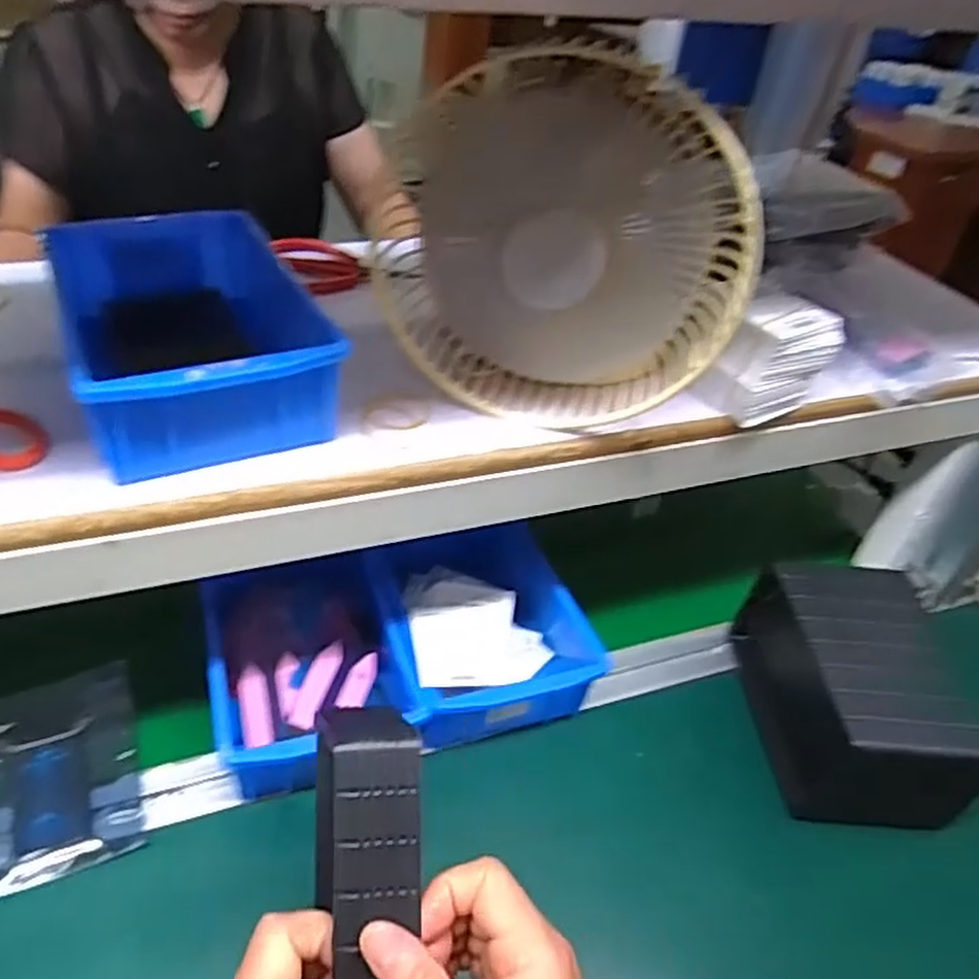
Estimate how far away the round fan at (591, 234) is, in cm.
42.1
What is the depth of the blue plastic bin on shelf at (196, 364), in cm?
44.1
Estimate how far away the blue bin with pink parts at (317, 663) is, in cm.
54.7
